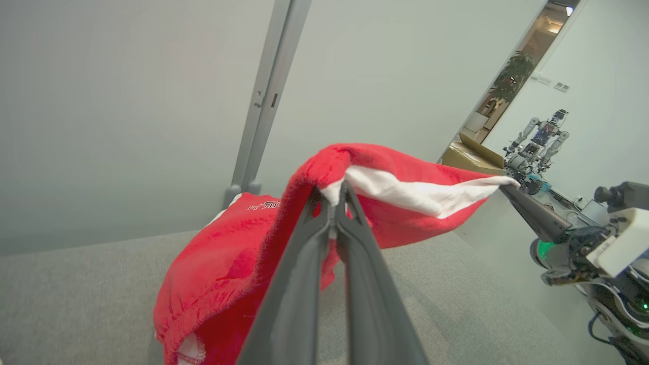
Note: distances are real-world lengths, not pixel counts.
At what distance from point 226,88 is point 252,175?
0.726 feet

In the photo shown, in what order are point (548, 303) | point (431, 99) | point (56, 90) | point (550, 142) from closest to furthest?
point (56, 90) < point (431, 99) < point (548, 303) < point (550, 142)

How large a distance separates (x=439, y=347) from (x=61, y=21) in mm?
607

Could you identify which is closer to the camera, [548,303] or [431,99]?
[431,99]

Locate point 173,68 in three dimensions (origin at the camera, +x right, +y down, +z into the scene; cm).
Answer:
(-23.7, -16.6, 37.7)

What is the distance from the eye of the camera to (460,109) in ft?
3.155

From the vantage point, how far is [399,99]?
2.372 feet

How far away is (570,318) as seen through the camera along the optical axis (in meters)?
1.072

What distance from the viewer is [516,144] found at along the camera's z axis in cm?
248.6

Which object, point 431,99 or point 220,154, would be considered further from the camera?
point 431,99

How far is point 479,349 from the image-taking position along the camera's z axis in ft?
1.051

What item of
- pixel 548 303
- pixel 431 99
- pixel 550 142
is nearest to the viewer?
pixel 431 99

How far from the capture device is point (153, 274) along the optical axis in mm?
240

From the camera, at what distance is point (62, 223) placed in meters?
0.412

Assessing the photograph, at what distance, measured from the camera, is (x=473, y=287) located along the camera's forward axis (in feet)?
1.401

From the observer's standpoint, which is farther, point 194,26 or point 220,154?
point 220,154

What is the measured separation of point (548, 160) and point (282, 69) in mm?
3105

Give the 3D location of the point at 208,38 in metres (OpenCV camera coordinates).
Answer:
(-0.182, -0.213, 0.378)

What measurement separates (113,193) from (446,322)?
59.6 cm

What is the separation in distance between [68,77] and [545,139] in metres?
3.328

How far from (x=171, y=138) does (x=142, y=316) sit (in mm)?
326

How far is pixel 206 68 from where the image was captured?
40.4 cm

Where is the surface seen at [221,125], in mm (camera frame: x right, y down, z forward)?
(-203, -96, 480)
